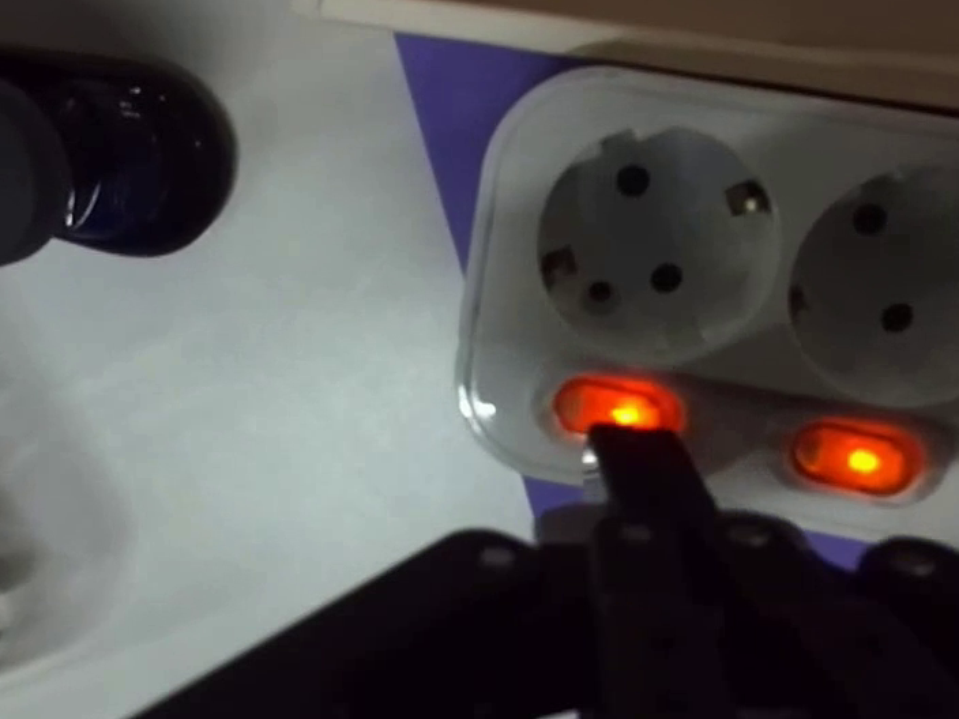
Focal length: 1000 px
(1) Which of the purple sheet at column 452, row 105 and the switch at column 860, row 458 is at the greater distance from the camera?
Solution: The purple sheet
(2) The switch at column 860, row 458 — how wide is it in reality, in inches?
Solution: About 0.5 inches
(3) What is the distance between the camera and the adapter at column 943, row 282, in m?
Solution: About 0.179 metres
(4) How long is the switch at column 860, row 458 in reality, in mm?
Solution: About 23 millimetres
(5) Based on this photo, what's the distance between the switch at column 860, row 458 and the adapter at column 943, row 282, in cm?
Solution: About 3.6 centimetres
